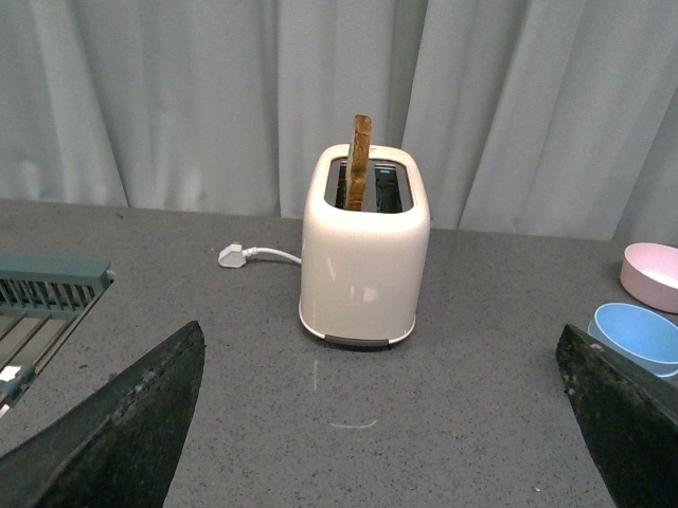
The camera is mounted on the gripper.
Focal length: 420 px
The estimated depth of pixel 353,331 from the camera is 0.458m.
Comparing pixel 632,273 and pixel 546,477, the more distant object is pixel 632,273.
Looking at pixel 88,253 and pixel 510,328, the camera sits closer to pixel 510,328.
The distance between the lens and pixel 65,48 is 0.594m.
Pixel 477,270 sits 0.629m from the camera.
